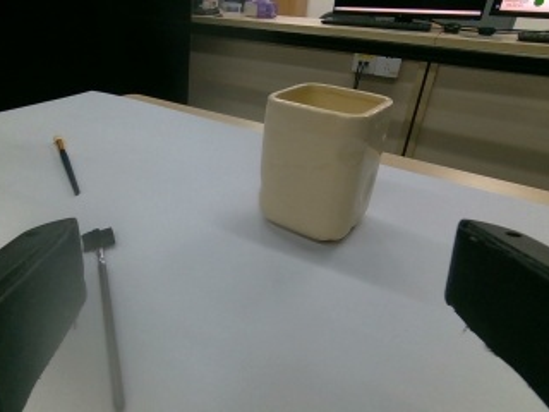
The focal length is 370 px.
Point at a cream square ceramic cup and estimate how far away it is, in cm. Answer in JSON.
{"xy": [326, 121], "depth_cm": 25.7}
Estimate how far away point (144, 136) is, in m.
0.52
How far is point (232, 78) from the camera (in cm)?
173.2
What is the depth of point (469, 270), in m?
0.08
